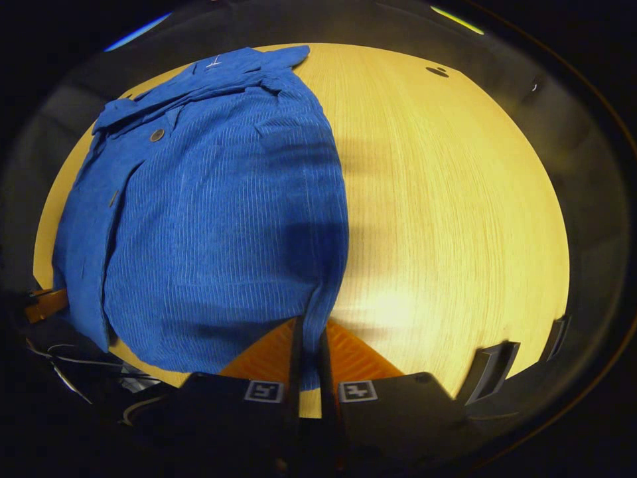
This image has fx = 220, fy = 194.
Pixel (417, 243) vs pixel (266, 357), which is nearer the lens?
Pixel (266, 357) is nearer.
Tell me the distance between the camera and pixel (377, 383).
I'd say 6.6 centimeters.
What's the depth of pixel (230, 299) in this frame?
The camera is 13.0 centimeters from pixel (230, 299).
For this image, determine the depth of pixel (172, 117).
Approximately 18.3 centimeters.
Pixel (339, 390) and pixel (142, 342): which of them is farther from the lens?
That would be pixel (142, 342).
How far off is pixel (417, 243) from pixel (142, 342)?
Approximately 24.7 centimeters.
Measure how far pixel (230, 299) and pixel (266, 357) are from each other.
Estimated: 5.7 centimeters.
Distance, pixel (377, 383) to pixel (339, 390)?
roughly 1.6 centimeters
